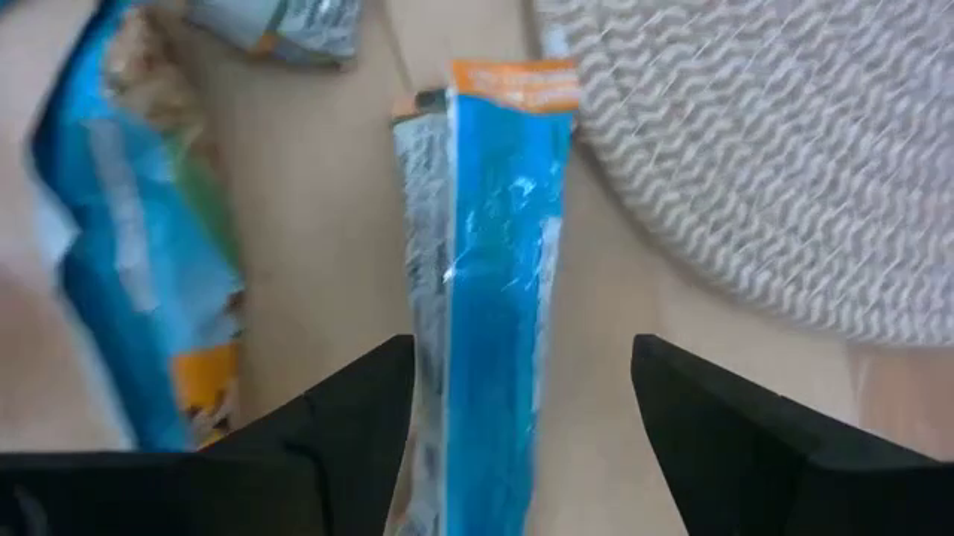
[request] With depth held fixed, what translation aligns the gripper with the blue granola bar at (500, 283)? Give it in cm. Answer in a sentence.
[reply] Go 0.7 cm to the left and 2.1 cm up.
